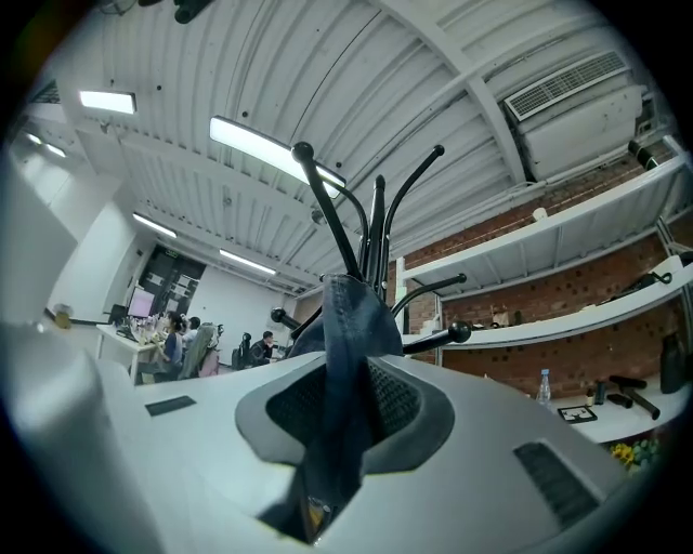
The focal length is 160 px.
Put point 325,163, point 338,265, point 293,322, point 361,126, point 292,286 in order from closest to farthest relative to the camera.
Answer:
1. point 293,322
2. point 361,126
3. point 325,163
4. point 338,265
5. point 292,286

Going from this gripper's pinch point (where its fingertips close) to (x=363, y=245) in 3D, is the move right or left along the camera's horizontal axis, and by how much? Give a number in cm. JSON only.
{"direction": "right", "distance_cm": 3.7}

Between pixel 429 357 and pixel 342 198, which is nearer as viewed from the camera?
pixel 429 357

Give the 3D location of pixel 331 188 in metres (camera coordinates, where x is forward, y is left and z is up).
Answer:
(1.255, 0.125, 0.703)

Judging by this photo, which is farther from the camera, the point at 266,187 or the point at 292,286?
the point at 292,286

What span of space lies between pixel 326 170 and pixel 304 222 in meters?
0.897

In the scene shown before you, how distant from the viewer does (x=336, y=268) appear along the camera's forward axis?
3.483 meters

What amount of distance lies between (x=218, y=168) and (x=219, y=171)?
50 mm

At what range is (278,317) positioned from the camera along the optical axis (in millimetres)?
217

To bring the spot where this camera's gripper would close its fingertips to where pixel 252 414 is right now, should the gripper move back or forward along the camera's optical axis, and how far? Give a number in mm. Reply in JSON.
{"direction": "back", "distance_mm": 53}

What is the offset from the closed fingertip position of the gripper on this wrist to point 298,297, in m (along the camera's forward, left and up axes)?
(4.483, 1.401, -0.616)

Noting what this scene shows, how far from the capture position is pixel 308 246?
112.44 inches

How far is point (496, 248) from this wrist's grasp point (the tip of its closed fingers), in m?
0.902

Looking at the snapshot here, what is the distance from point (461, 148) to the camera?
1.024m

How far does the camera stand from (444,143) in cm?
103.6

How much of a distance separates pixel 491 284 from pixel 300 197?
2.130m

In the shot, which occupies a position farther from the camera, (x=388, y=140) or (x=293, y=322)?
(x=388, y=140)

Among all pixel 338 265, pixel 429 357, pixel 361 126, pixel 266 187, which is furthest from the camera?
pixel 338 265

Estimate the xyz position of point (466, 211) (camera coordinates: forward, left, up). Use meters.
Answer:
(1.312, -1.144, 0.600)

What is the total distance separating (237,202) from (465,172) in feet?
9.327

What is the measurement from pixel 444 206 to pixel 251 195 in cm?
220.1

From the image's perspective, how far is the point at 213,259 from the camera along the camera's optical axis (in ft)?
12.680

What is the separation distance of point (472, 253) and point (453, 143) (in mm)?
1070

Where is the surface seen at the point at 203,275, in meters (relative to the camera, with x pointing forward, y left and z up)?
(3.846, 4.179, -0.043)

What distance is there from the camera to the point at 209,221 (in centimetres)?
245.9

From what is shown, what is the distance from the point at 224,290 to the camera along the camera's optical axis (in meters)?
4.087

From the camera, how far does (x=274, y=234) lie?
2652 millimetres
